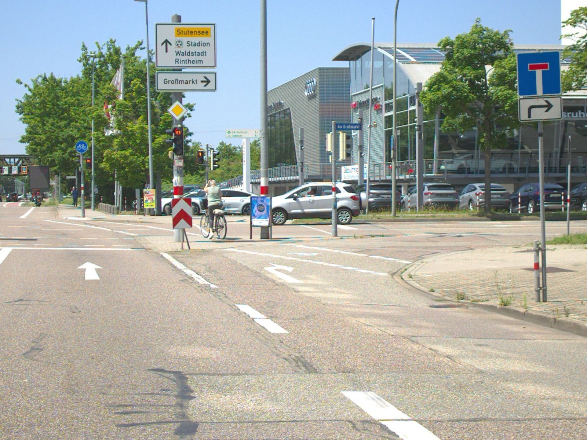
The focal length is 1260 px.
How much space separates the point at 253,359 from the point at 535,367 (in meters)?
2.55

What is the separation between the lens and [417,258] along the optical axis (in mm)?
28544

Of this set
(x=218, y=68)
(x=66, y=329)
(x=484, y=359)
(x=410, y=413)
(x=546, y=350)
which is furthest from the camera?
(x=218, y=68)

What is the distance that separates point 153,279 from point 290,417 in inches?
502

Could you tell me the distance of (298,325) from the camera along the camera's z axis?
14.4m

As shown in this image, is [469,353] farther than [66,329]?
No

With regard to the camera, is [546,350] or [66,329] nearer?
[546,350]

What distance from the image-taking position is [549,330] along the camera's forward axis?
14.9 meters

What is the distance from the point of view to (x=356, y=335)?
13598 millimetres

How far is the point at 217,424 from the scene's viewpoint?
8.49 meters

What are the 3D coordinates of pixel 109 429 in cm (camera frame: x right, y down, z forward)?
(-119, 135, 810)

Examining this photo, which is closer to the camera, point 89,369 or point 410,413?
point 410,413

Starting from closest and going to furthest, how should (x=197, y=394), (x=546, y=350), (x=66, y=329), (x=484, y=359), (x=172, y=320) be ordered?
(x=197, y=394) → (x=484, y=359) → (x=546, y=350) → (x=66, y=329) → (x=172, y=320)

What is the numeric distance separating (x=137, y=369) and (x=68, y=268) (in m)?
13.1

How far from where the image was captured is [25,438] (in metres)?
7.77

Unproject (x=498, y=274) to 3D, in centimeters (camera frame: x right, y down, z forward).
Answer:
(367, 98, 2257)

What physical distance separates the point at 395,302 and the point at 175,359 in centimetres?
730

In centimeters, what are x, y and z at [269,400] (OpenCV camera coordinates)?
(-18, 136, 954)

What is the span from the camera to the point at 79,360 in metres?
11.3

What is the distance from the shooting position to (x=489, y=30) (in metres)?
51.6

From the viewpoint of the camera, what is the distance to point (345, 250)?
30148 mm

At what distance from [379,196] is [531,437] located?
134 feet

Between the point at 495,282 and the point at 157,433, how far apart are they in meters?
14.1
